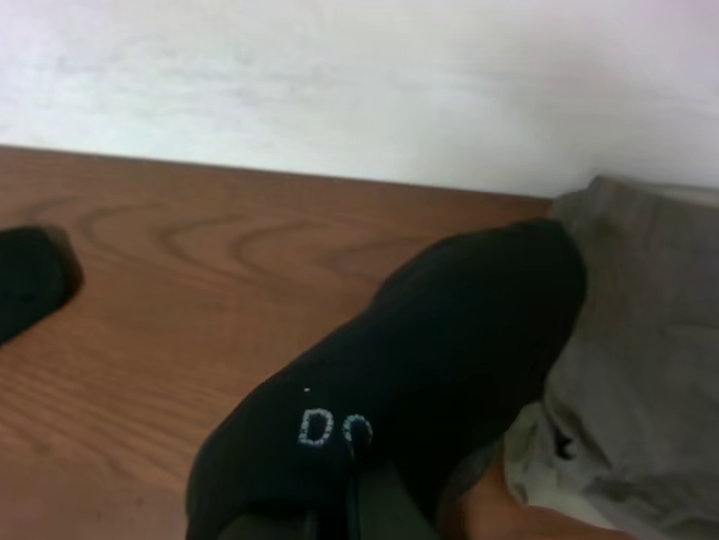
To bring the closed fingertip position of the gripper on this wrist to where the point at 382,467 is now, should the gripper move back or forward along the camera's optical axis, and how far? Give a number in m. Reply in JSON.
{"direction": "back", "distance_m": 0.026}

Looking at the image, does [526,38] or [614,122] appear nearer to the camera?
[526,38]

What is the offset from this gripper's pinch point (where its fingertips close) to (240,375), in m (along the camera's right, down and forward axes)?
(-0.110, 0.068, 0.371)

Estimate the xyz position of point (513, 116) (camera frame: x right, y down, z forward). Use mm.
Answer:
(131, -132, 424)

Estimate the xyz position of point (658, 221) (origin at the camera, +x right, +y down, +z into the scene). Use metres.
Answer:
(0.249, -0.041, 0.418)

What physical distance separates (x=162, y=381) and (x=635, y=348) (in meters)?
0.423

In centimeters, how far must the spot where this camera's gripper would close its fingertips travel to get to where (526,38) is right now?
35.2

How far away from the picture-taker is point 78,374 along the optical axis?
483 mm

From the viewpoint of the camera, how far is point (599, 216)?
0.416 metres

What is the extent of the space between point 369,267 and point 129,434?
0.284m

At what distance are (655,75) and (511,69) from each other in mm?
101

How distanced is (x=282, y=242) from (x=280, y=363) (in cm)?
13.6

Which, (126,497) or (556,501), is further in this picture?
(126,497)

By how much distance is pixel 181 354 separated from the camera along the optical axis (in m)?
0.481

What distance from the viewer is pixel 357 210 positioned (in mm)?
537

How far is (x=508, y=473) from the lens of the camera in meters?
0.390

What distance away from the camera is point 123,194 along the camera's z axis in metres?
0.583

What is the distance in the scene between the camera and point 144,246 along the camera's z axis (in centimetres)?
54.4

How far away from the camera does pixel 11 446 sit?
1.494 feet

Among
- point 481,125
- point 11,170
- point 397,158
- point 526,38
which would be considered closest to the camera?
point 526,38

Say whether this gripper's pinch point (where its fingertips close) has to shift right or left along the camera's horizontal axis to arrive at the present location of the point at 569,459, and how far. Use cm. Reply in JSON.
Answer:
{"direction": "right", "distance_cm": 14.6}

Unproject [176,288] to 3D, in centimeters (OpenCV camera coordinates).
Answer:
(-19.9, 2.0, 51.6)

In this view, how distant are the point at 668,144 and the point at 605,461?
0.864ft

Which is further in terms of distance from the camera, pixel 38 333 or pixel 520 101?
pixel 38 333

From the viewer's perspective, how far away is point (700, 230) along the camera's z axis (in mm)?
425

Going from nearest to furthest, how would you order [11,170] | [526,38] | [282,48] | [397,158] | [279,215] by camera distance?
[526,38], [282,48], [397,158], [279,215], [11,170]

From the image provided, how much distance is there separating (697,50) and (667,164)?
0.122 meters
